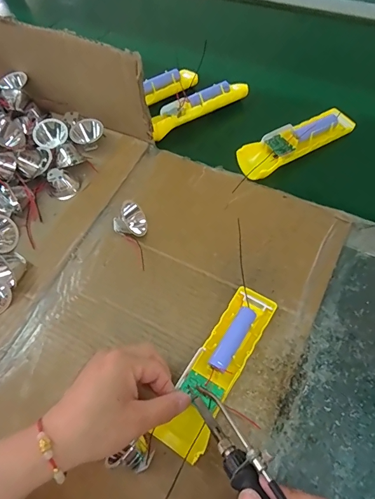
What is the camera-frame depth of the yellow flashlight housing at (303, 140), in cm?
46.6
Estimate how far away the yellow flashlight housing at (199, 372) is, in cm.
33.1
